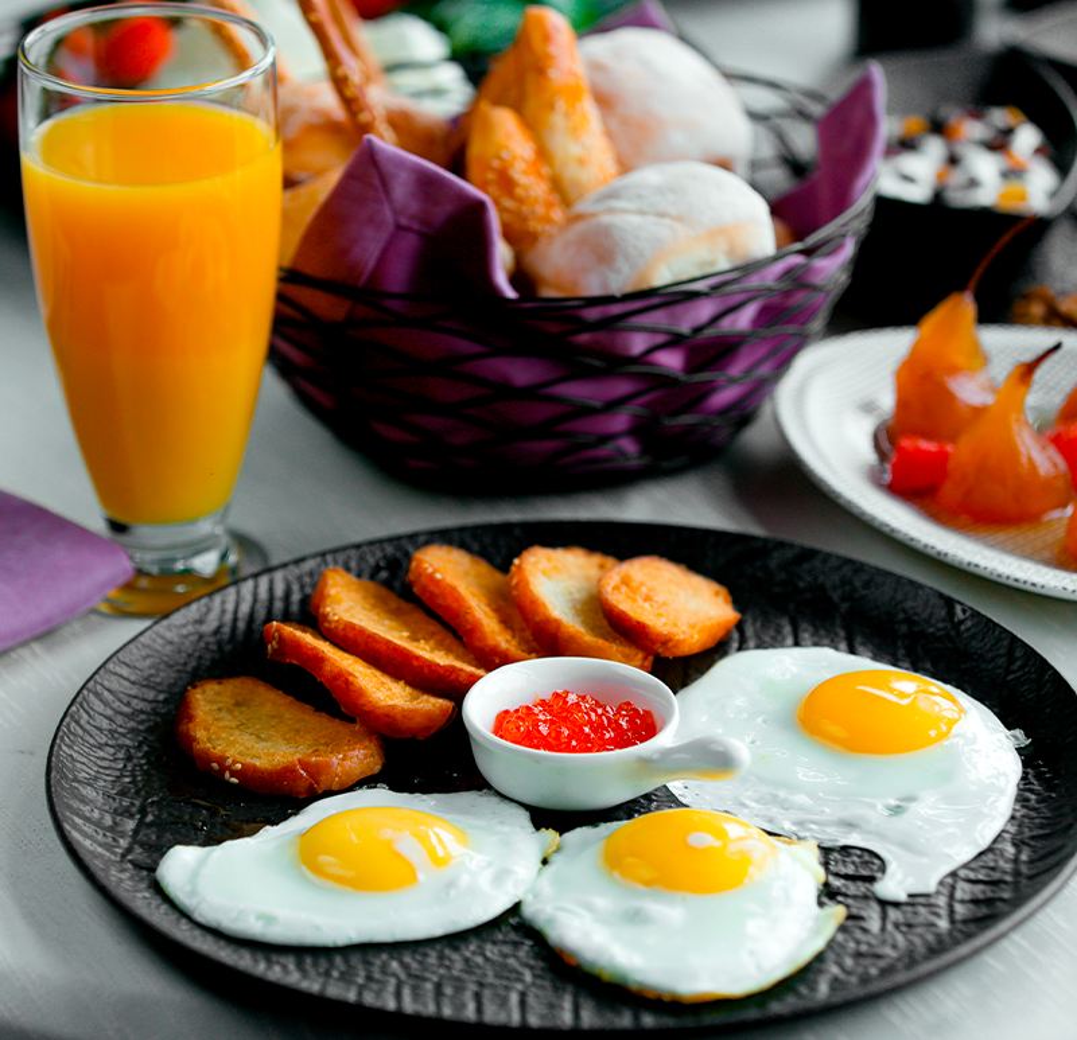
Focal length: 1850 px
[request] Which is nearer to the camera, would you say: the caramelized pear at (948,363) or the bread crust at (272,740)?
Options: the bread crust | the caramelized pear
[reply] the bread crust
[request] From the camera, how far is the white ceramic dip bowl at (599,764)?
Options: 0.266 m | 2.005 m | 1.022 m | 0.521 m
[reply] 0.521 m
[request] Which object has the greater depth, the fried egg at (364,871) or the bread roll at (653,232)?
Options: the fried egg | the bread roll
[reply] the bread roll
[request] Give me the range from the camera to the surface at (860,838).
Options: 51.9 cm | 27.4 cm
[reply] 51.9 cm
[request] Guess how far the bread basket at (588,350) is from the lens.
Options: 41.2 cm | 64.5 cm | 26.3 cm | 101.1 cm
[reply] 64.5 cm
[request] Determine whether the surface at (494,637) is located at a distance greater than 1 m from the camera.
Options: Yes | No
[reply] No
